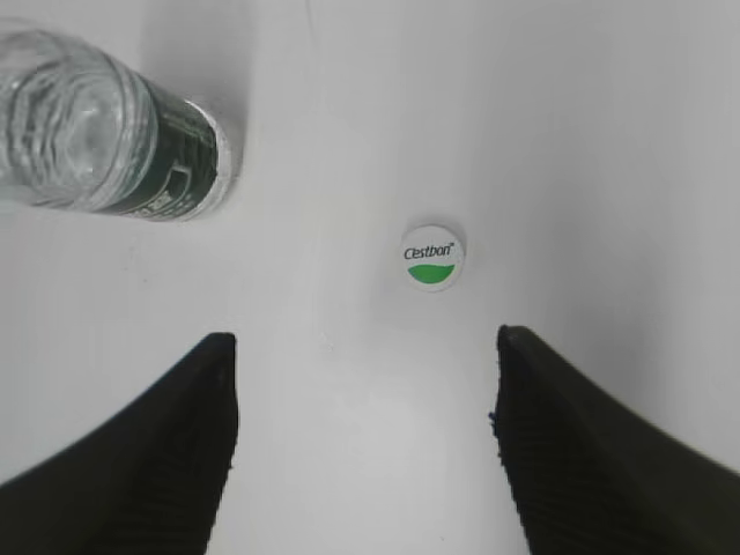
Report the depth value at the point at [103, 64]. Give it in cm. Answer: 17.8
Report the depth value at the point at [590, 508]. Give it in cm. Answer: 7.5
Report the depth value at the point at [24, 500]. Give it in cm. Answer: 6.5
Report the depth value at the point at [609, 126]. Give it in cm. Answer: 26.0
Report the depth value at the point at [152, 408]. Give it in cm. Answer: 8.7
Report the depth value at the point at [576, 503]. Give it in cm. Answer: 8.0
